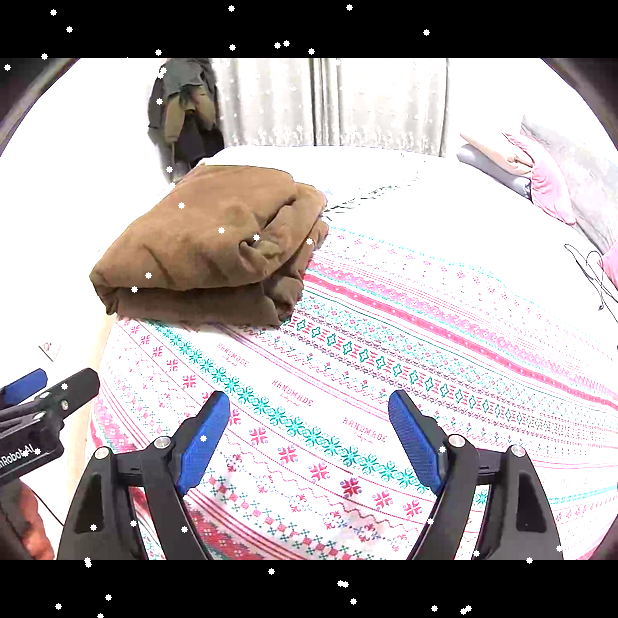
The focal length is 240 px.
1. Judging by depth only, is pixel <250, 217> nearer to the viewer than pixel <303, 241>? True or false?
True.
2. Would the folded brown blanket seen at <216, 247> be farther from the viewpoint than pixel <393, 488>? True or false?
True.
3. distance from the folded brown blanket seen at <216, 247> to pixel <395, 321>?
Approx. 18.8 cm.
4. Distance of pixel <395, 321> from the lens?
Approx. 23.8 cm.
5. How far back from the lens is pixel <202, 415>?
Approx. 9.0 cm.
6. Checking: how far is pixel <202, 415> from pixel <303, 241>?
Approx. 22.4 cm.
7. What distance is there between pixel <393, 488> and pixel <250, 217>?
Approx. 27.2 cm.
